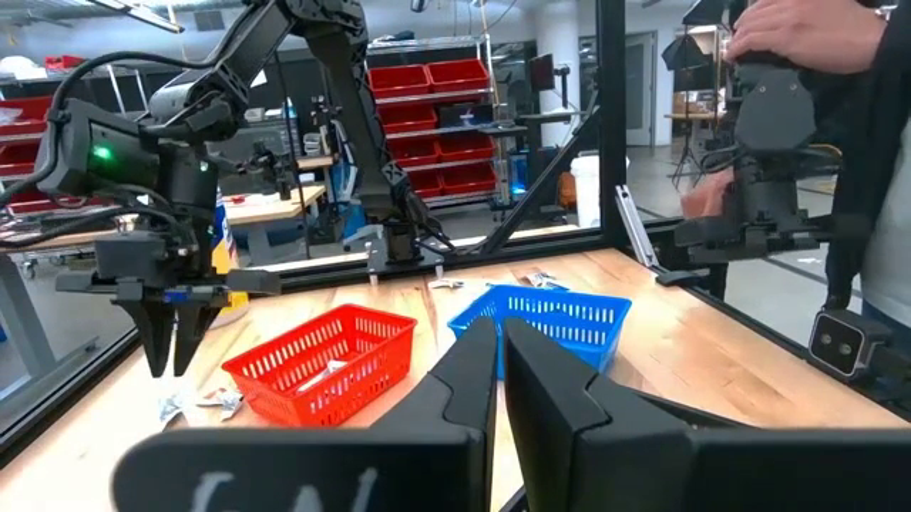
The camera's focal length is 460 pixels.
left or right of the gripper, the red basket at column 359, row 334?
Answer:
Left
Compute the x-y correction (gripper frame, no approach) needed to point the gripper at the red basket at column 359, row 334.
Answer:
0.122 m left, 0.196 m down
